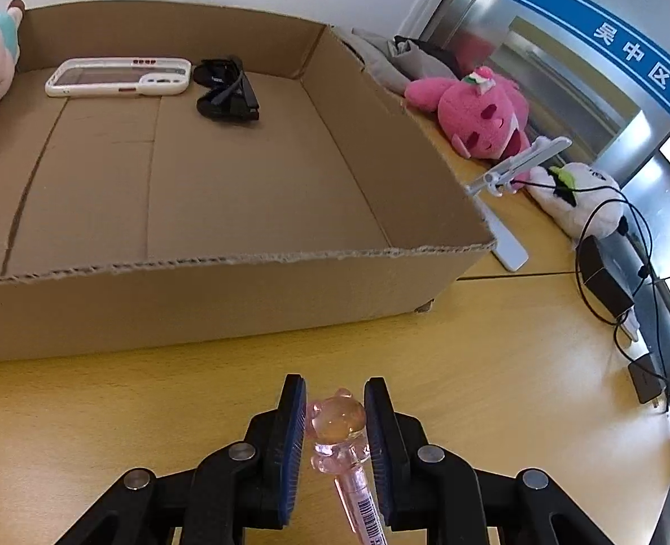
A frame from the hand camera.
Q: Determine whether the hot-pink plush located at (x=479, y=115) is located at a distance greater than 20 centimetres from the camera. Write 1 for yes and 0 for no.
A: 1
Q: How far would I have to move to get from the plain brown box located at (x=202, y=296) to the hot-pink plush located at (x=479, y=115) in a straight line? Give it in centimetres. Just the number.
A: 45.0
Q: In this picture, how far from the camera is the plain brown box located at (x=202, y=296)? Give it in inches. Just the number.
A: 4.3
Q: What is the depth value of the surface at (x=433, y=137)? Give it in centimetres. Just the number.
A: 46.8
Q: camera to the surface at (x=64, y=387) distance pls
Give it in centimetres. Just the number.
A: 11.6
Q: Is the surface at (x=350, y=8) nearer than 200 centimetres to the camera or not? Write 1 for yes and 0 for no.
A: 1
